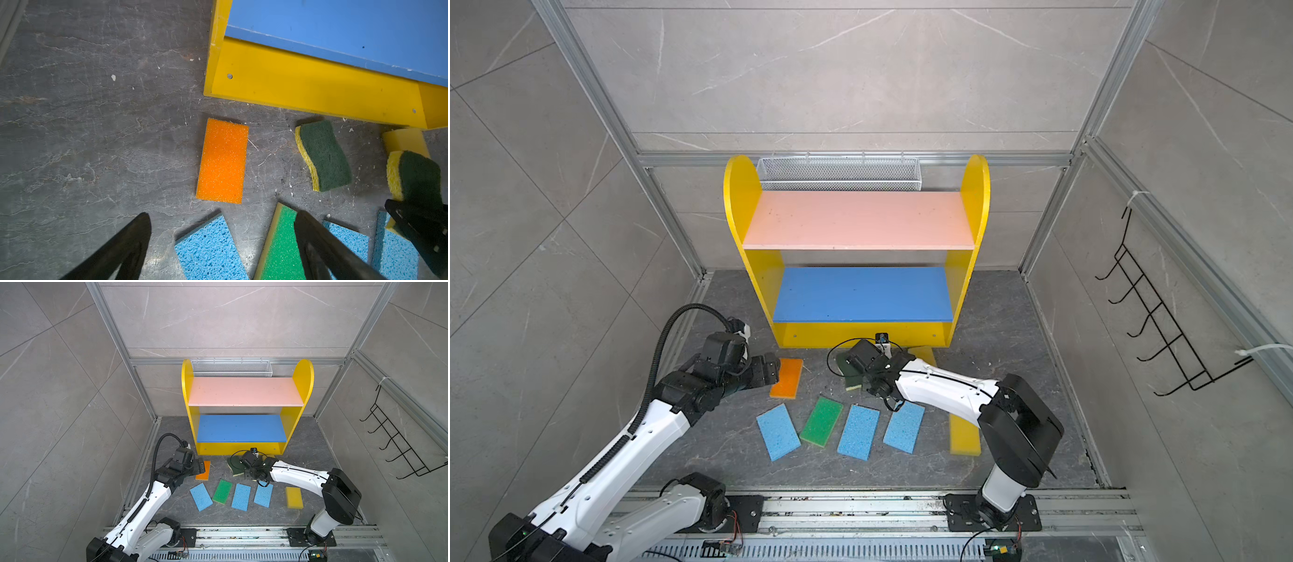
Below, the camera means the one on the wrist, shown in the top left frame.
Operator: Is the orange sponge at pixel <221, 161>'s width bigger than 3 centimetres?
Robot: Yes
